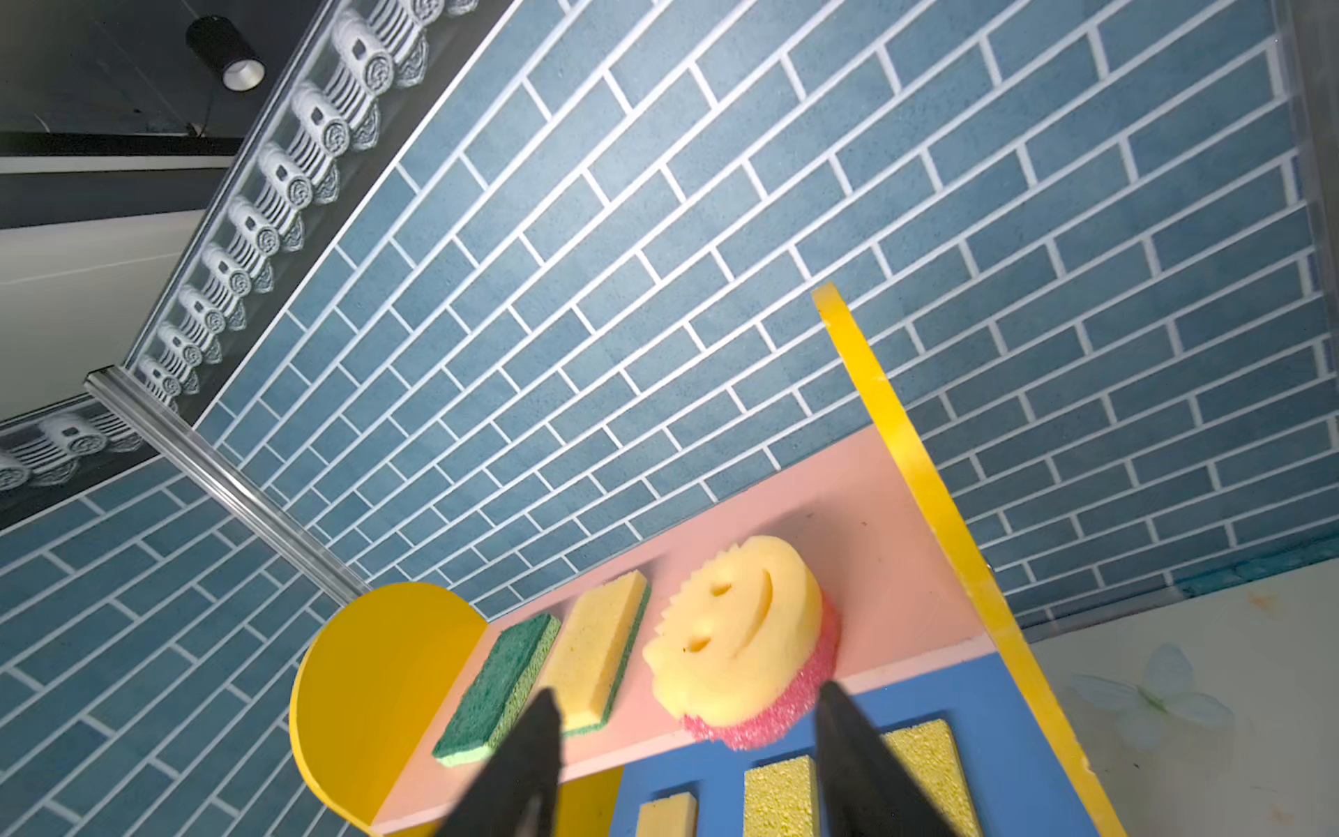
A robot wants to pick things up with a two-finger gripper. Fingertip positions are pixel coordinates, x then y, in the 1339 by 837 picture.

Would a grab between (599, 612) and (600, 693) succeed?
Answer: No

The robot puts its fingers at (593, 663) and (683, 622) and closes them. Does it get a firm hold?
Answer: No

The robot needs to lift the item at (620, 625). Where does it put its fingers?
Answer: [[550, 694], [635, 654]]

